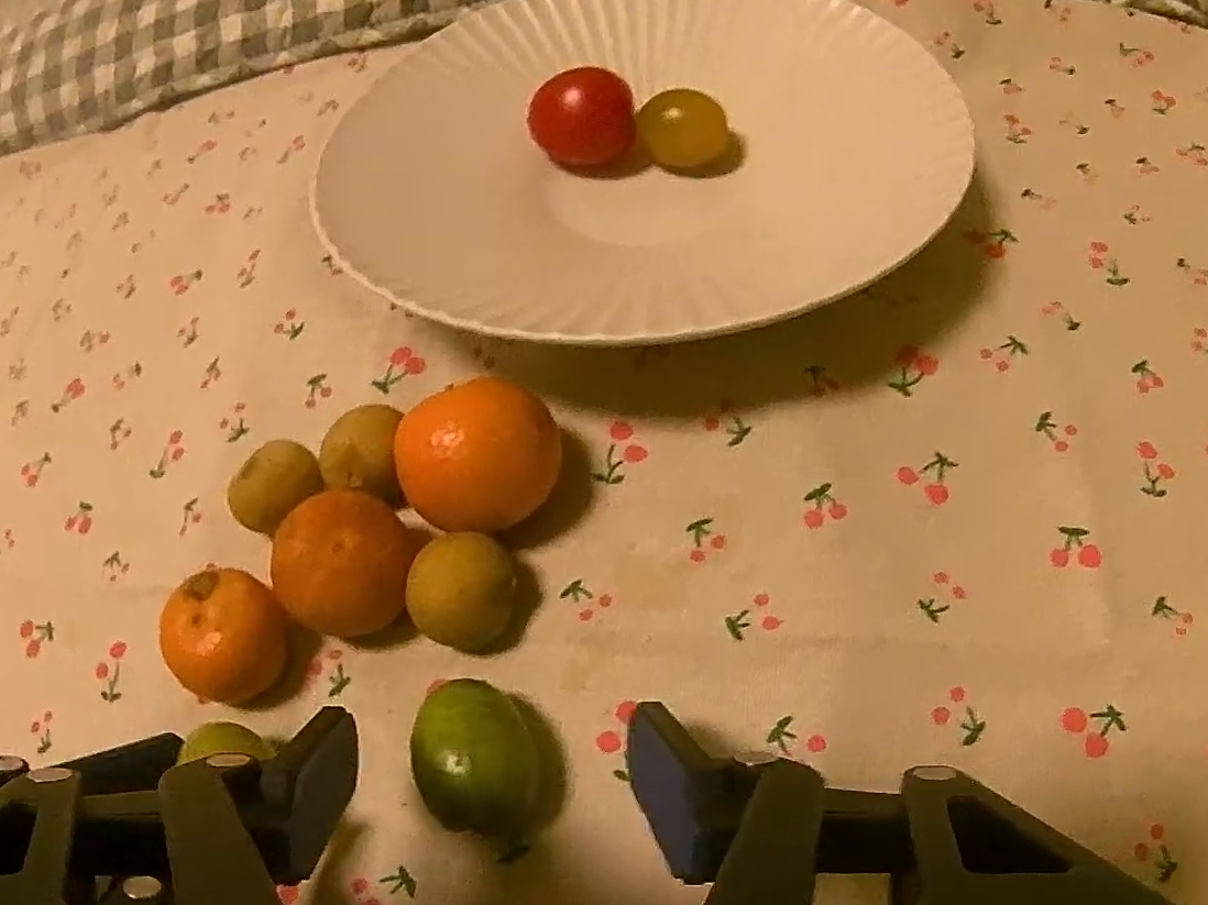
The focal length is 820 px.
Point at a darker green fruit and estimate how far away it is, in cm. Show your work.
Position in the image: (483, 758)
Edge pixels: (476, 680), (476, 831)
Size in pixels = 831 - 680 = 151 px
Physical size ≈ 3.3 cm
Depth = focal length * physical size / size in pixels = 820 * 3.3 / 151 = 17.9 cm
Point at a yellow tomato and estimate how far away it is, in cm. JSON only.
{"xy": [681, 124], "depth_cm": 24.6}
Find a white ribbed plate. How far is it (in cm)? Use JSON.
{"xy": [825, 98], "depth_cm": 24.2}
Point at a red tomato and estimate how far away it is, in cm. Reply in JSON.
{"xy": [578, 116], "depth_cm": 25.2}
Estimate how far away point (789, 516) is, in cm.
19.3
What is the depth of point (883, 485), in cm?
19.0
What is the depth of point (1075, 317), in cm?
19.9
